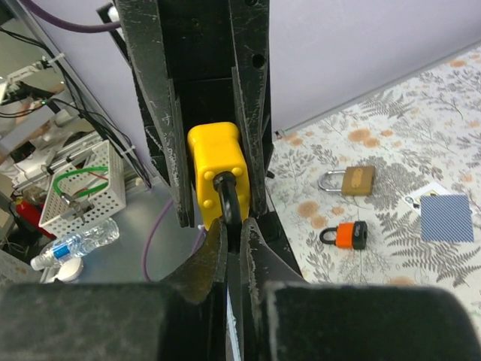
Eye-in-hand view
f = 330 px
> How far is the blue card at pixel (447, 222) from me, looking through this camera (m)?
0.470 metres
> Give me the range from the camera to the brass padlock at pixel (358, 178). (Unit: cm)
57.7 centimetres
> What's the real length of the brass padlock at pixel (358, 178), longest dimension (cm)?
10.6 centimetres
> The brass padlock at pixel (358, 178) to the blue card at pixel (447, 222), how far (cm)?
15.4 centimetres
